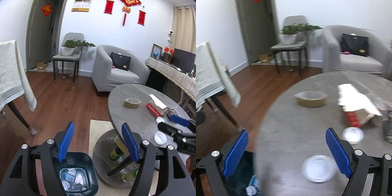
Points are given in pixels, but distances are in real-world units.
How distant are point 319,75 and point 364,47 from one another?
1034 mm

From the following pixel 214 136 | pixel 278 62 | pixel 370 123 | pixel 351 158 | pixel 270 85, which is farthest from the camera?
pixel 278 62

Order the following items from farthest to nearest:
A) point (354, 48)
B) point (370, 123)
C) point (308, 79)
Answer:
point (354, 48)
point (308, 79)
point (370, 123)

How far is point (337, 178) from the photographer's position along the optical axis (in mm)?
121

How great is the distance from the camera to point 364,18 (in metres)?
1.007

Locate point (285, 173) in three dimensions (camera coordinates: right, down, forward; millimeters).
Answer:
(-11, 106, 136)

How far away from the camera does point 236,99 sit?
624mm

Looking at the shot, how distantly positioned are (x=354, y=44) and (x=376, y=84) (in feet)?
3.278

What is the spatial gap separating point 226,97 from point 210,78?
94.6 cm

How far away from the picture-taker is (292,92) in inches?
11.77

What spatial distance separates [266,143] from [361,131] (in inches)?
6.75

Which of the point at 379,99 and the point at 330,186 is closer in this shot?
the point at 330,186

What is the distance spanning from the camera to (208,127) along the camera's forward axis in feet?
2.902

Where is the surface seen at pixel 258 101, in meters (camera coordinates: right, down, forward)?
(-0.373, 0.039, 1.158)

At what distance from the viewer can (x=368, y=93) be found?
10.39 inches

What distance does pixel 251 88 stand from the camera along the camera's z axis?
4.575ft

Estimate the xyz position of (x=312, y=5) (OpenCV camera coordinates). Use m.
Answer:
(0.274, -1.261, 1.171)

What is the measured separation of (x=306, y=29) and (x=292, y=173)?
1484 mm

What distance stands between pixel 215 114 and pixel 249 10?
2.119 metres

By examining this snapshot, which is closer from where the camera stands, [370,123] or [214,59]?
[370,123]

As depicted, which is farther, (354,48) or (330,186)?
(354,48)

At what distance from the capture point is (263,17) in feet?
6.679

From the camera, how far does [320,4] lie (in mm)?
1117
